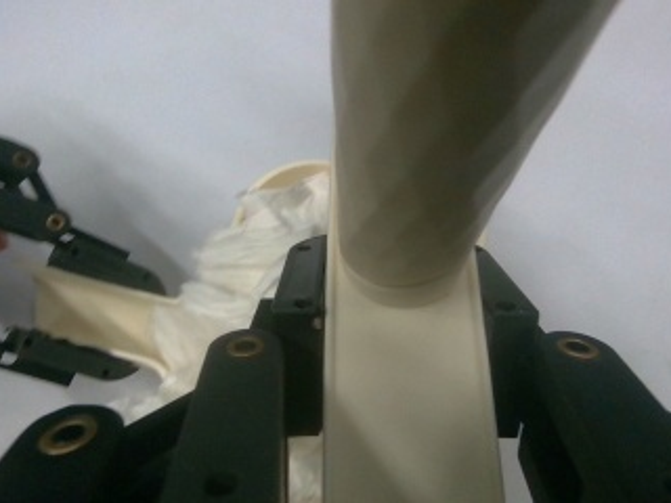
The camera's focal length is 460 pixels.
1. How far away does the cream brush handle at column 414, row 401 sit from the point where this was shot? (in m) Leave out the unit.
0.072
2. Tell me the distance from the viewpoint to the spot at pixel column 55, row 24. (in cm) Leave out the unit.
30.0
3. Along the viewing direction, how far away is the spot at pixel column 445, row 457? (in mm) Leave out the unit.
67
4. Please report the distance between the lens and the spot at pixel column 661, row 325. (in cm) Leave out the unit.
19.1
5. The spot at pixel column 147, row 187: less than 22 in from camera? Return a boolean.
True
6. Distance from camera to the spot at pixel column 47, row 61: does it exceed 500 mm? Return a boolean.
False
